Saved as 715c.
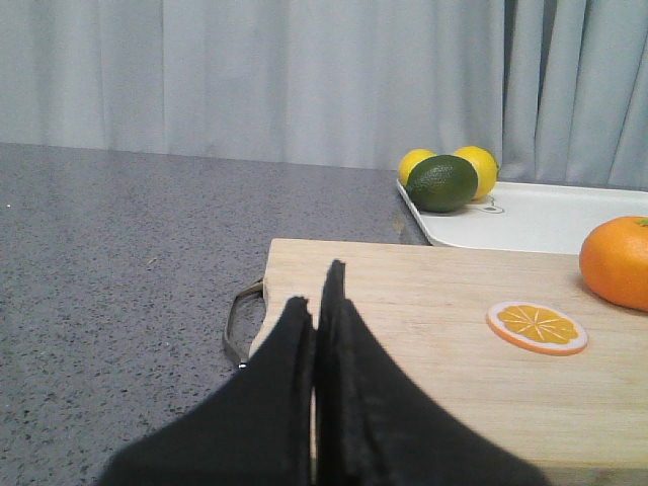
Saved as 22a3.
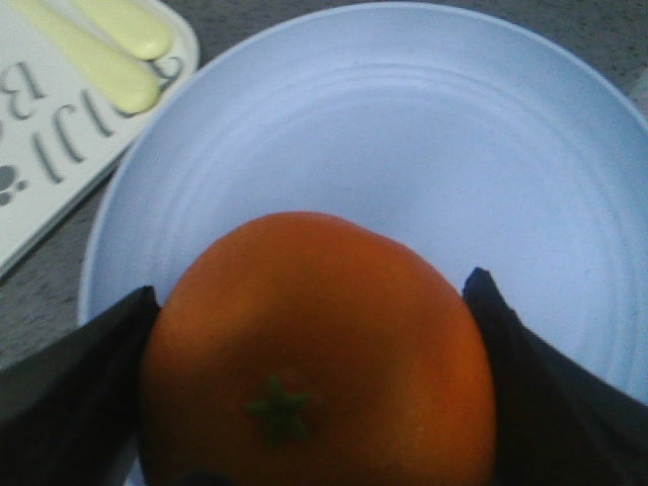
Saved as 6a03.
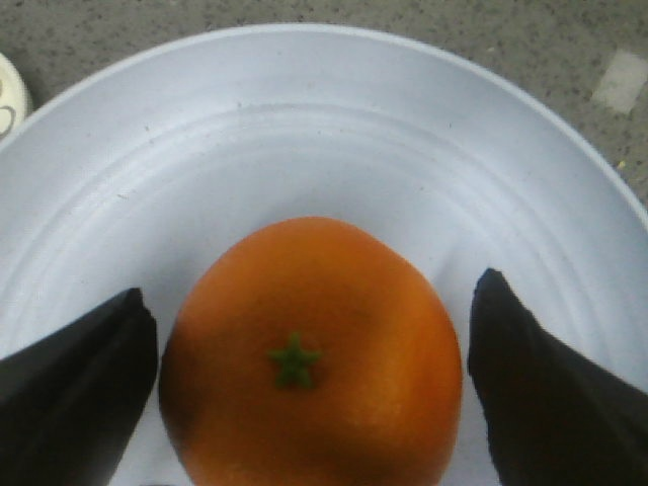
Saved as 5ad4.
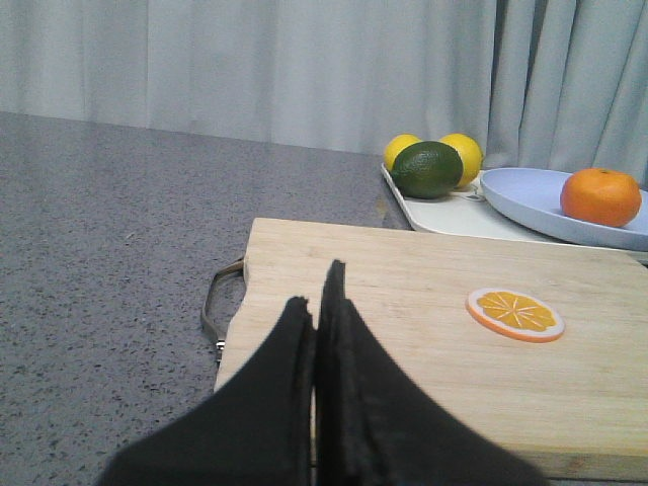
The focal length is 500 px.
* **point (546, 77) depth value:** 28.9 inches
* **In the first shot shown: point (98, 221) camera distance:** 18.8 inches
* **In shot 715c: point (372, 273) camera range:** 14.5 inches
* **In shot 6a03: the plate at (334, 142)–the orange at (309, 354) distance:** 3.6 inches
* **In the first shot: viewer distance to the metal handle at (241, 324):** 12.4 inches
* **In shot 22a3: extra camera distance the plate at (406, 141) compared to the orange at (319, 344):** 5.5 inches
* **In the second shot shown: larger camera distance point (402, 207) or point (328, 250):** point (402, 207)
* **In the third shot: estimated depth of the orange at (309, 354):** 4.0 inches
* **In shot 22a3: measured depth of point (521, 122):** 8.6 inches
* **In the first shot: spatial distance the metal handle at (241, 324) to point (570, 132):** 26.0 inches
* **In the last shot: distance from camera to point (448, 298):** 12.7 inches
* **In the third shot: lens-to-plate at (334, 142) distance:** 6.8 inches
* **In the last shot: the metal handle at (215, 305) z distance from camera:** 12.1 inches
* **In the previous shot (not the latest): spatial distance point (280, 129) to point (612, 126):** 4.7 inches
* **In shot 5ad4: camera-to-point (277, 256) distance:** 13.8 inches
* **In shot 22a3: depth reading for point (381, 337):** 3.2 inches
